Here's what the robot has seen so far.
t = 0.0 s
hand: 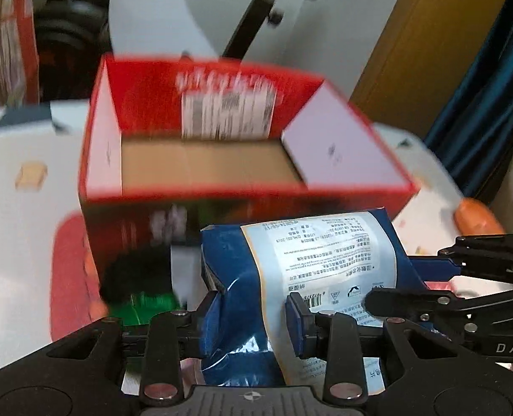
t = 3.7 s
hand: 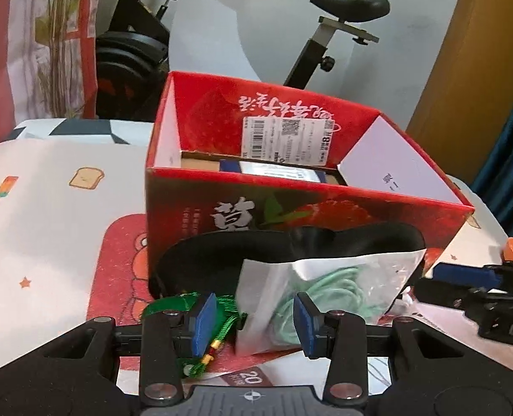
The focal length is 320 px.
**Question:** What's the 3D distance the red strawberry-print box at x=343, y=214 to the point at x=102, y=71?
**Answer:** 87.9 cm

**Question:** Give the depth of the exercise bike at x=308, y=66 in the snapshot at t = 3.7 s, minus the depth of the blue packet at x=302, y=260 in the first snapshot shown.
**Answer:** 73.9 cm

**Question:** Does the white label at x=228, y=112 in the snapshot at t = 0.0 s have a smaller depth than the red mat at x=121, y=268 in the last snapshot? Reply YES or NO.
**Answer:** NO

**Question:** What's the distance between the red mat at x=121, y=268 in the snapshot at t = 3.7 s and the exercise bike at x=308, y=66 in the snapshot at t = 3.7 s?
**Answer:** 84.6 cm

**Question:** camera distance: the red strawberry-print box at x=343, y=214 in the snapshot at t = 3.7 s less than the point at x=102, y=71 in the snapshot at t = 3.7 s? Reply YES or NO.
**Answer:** YES

